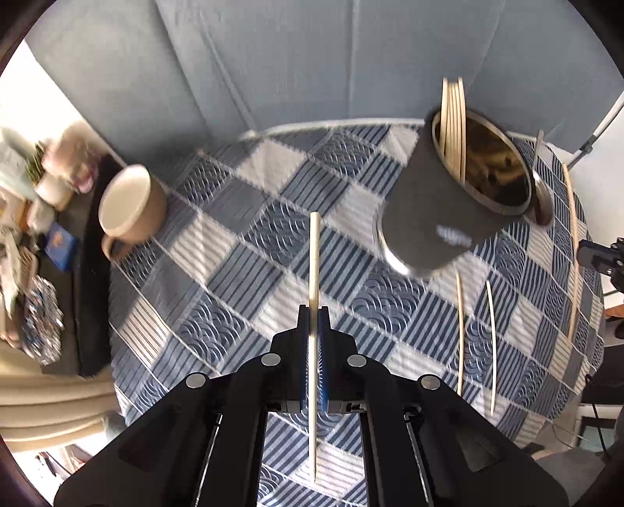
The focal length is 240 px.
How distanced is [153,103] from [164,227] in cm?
17.8

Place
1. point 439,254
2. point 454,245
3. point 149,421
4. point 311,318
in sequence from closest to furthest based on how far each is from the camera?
point 149,421
point 311,318
point 454,245
point 439,254

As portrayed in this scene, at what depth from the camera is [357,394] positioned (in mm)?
67

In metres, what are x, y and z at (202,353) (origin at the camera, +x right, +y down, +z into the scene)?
(-0.126, 0.117, 0.243)

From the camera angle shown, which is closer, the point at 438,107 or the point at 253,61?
the point at 438,107

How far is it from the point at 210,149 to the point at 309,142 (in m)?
0.157

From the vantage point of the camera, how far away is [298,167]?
1.024 ft

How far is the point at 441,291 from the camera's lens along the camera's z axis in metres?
0.258

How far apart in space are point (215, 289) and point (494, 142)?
13.05 inches

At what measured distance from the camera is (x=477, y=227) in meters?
0.141

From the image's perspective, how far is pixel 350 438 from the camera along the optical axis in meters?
0.211

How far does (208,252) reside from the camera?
280mm

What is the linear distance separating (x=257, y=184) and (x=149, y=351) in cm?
26.7

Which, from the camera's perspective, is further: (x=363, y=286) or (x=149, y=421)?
(x=363, y=286)

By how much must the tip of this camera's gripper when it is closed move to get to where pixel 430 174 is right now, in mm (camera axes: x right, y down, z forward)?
(81, -88, 12)

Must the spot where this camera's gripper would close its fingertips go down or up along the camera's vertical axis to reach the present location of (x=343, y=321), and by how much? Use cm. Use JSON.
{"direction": "down", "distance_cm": 3.9}

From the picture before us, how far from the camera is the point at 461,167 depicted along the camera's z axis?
0.584ft

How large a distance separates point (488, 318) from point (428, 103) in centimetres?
32.8

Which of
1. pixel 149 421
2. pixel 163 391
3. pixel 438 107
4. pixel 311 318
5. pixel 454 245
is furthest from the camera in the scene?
pixel 163 391

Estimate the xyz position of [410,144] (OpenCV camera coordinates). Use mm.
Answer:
(154, -169, 323)

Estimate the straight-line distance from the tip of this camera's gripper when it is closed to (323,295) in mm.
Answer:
133

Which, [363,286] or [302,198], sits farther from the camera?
[302,198]

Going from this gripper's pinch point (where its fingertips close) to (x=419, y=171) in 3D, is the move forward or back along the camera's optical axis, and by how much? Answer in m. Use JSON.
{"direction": "forward", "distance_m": 0.025}

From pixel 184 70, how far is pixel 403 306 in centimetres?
38.1

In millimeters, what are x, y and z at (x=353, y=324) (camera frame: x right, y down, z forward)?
(47, 77, 252)

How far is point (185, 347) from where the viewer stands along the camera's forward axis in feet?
0.800

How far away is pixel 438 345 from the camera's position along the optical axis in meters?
0.239
